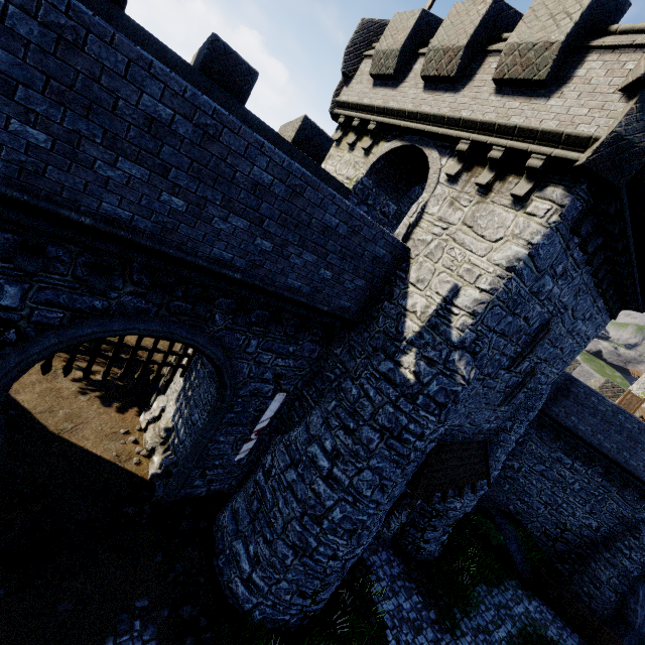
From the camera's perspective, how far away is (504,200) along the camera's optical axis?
24.8 ft

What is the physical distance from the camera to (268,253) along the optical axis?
7000 millimetres

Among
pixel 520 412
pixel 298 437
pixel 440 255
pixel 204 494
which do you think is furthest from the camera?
pixel 520 412

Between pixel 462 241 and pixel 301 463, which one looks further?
pixel 301 463

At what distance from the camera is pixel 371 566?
1304cm

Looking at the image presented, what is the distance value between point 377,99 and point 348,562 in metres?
14.6

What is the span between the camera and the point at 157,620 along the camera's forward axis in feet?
26.9

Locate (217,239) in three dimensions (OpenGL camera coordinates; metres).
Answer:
(-2.05, 1.62, -6.29)

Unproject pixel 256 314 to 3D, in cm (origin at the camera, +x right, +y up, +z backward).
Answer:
(-171, 20, -836)

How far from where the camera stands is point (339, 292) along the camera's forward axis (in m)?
8.69

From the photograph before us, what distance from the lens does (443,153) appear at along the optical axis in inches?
358

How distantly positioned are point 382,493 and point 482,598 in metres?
12.0

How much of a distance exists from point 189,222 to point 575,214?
7920 mm

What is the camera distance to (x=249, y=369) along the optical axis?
931 centimetres

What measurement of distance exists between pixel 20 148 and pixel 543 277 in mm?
10143

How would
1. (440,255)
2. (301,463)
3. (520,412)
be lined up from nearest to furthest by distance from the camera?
(440,255) → (301,463) → (520,412)

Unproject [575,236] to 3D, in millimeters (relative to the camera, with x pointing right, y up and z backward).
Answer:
(5756, 1957, -7324)

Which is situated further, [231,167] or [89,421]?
[89,421]

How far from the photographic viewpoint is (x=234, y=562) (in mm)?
9742

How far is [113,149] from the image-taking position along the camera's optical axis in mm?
4793

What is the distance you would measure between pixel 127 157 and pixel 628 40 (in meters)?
9.19

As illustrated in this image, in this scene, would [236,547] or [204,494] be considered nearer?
[236,547]

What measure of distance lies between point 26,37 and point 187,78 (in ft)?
14.4
